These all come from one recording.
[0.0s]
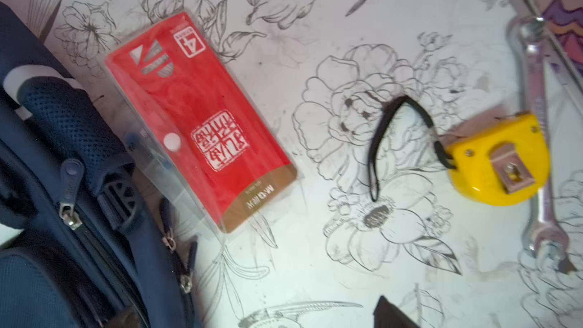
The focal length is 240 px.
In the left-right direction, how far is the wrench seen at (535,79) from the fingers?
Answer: Right 21.7 centimetres
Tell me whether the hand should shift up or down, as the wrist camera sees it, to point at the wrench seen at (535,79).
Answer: Up
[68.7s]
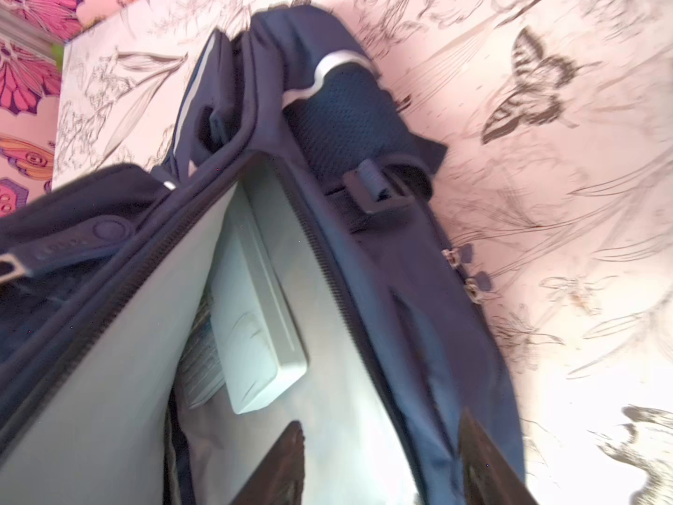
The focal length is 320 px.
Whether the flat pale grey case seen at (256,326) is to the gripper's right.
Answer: Nope
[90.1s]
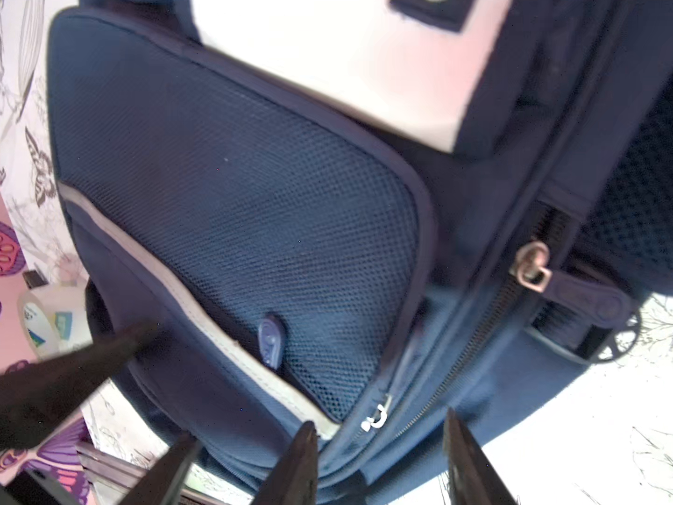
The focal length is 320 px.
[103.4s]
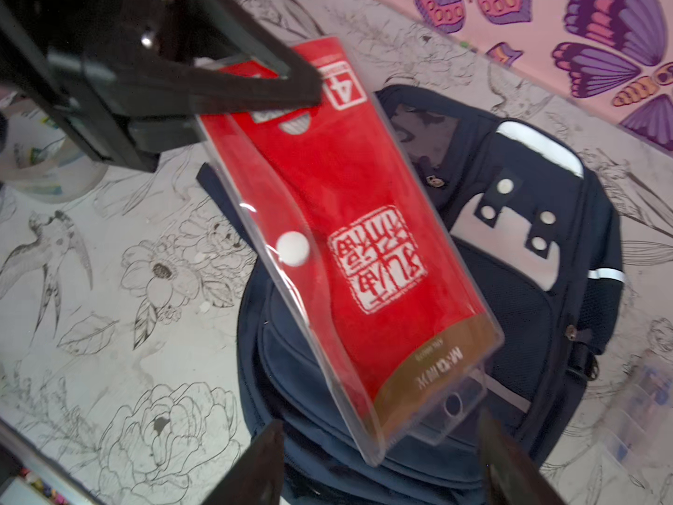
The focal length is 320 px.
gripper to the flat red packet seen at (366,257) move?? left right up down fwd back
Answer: Left 0.4 centimetres; up 2.8 centimetres; forward 5.8 centimetres
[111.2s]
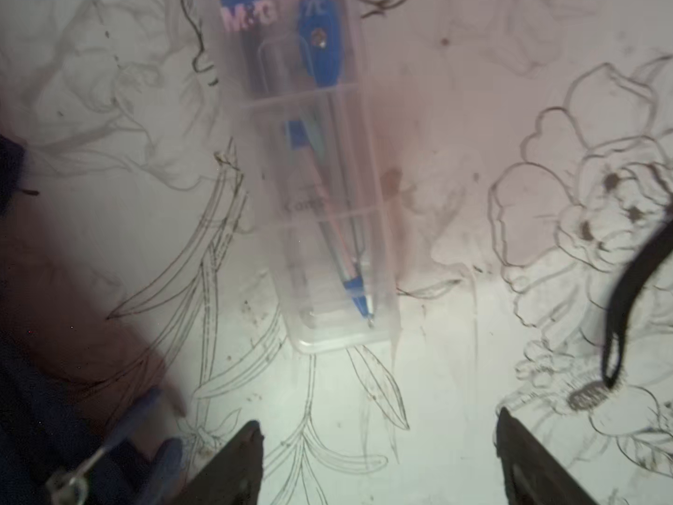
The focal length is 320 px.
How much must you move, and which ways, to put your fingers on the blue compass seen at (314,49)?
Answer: Left 1.7 centimetres; up 9.7 centimetres; forward 4.6 centimetres
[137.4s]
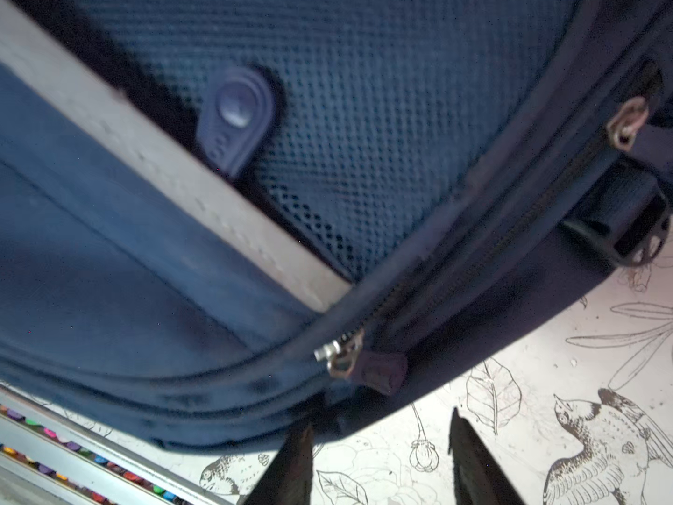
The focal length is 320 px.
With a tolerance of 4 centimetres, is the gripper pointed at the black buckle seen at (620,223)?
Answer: Nope
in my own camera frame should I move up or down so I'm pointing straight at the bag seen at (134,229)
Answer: Up
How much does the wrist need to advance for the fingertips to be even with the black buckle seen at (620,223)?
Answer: About 4.3 centimetres
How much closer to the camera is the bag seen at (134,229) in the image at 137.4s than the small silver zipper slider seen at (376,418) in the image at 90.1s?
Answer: 5.2 centimetres
